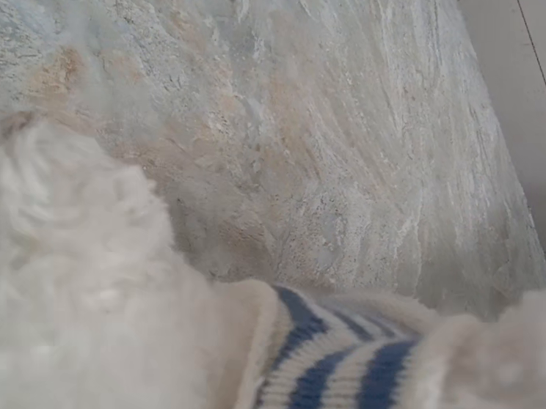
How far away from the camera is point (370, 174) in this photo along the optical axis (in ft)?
1.280

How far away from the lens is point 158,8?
0.282 metres

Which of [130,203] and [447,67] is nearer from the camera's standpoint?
[130,203]

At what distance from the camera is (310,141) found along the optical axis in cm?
34.8

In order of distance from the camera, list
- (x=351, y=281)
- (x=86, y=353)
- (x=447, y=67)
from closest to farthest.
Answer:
(x=86, y=353) → (x=351, y=281) → (x=447, y=67)

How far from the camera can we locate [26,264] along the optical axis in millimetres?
79

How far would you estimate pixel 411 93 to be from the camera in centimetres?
48.3

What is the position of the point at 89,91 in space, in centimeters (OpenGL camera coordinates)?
(-8.7, 4.8, -23.3)

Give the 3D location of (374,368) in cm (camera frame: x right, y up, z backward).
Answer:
(2.0, -3.1, -9.7)

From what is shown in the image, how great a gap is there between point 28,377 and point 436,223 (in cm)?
41.3

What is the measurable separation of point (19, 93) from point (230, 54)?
13.8 cm

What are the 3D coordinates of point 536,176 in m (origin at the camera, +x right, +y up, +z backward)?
(0.343, 0.028, -0.681)

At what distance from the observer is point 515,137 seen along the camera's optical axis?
69.1cm

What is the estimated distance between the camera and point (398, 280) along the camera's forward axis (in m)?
0.377

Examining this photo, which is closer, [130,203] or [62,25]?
[130,203]

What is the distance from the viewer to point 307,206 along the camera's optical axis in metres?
0.324

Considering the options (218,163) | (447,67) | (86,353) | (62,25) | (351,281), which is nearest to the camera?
(86,353)

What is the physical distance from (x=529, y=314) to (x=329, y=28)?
348 mm

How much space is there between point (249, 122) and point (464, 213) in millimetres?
281

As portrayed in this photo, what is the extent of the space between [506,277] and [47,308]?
21.03 inches

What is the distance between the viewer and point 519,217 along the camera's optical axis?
1.981 ft
